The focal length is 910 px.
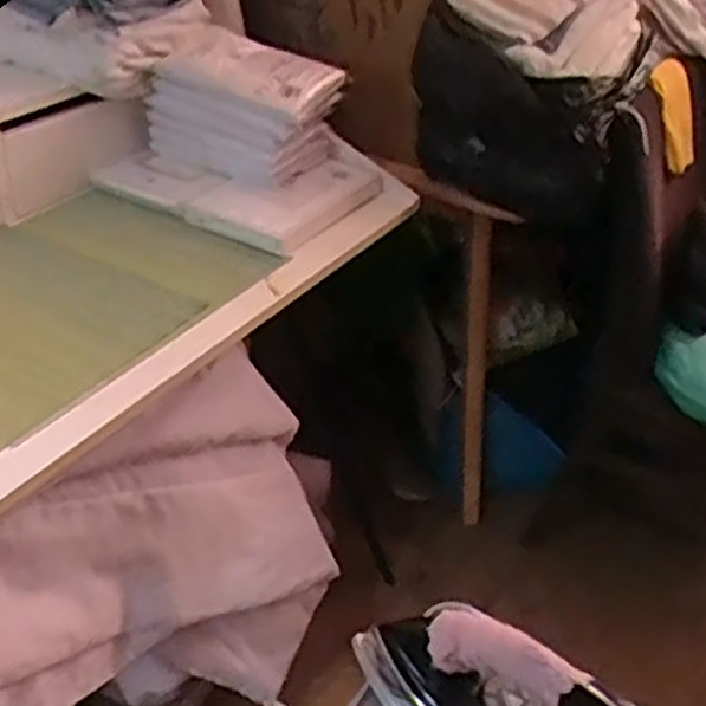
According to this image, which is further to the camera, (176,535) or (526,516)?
(526,516)

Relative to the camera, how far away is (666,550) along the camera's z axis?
5.644 feet

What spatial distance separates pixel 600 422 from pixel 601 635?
425 millimetres

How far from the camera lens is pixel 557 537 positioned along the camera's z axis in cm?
171.5

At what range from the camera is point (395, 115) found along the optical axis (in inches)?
53.81

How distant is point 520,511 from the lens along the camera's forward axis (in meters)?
1.731

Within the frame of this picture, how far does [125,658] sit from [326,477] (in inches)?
20.12

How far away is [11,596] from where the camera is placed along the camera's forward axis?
978 millimetres

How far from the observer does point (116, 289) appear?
40.98 inches

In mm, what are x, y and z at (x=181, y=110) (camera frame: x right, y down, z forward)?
(-231, -326, 1233)

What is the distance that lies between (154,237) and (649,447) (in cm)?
95.7

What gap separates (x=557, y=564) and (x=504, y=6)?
1039 millimetres

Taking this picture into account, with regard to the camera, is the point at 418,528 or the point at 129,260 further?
the point at 418,528

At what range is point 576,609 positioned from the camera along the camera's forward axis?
1.743 meters

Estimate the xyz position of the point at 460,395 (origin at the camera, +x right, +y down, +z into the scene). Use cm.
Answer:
(19.6, 7.8, 164.8)

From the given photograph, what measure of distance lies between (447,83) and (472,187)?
168 millimetres

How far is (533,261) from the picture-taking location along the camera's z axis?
1446 mm

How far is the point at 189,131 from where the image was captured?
123.5 centimetres

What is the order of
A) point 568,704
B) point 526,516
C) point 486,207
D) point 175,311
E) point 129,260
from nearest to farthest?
point 568,704, point 175,311, point 129,260, point 486,207, point 526,516

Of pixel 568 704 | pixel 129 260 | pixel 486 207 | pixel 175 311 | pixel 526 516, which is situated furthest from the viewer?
pixel 526 516

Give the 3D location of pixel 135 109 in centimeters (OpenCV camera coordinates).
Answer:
(-28.8, -32.3, 121.5)
